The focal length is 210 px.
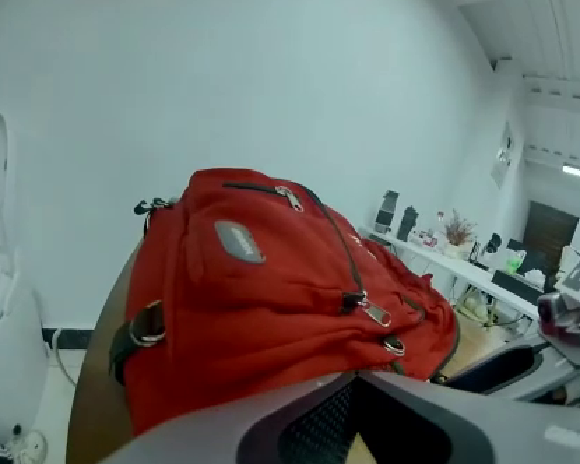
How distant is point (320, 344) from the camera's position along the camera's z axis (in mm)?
113

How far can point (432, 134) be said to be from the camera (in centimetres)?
123.5

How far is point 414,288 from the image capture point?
14.91 inches

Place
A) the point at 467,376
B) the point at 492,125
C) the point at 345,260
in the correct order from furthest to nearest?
the point at 492,125
the point at 345,260
the point at 467,376

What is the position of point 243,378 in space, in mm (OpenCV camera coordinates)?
(-26, 69, 90)

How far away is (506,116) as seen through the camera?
1221 mm

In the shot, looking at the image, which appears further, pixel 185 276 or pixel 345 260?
pixel 345 260

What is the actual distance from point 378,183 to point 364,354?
4.008 ft

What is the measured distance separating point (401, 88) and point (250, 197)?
4.432 feet

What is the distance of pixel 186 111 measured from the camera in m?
0.757

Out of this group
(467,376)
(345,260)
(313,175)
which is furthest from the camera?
(313,175)

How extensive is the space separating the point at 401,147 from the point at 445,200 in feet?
2.512

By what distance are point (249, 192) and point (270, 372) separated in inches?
6.50

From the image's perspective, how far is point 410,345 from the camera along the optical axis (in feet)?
0.650

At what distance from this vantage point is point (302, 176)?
1010mm

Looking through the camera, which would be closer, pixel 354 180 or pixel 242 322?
pixel 242 322

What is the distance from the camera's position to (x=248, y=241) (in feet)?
0.455

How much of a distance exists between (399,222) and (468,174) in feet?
3.283

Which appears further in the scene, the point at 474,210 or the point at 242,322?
the point at 474,210

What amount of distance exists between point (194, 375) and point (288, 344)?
50 mm

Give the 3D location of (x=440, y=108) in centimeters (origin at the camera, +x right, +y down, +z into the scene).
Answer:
(99.2, -94.7, 119.0)

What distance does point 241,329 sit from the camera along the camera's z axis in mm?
100

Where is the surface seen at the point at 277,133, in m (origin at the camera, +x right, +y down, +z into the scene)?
(-0.065, -0.420, 0.908)
